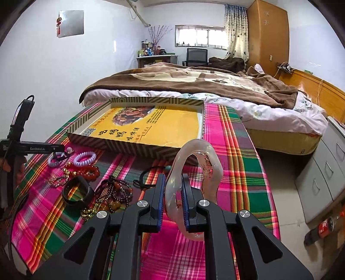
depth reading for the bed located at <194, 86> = 821 mm
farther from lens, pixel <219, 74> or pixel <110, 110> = Pixel <219, 74>
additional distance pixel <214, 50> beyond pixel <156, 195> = 2048 mm
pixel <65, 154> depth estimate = 235 mm
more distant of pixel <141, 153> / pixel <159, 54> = Pixel <159, 54>
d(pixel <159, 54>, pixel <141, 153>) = 2866 mm
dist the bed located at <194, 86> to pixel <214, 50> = 2178 mm
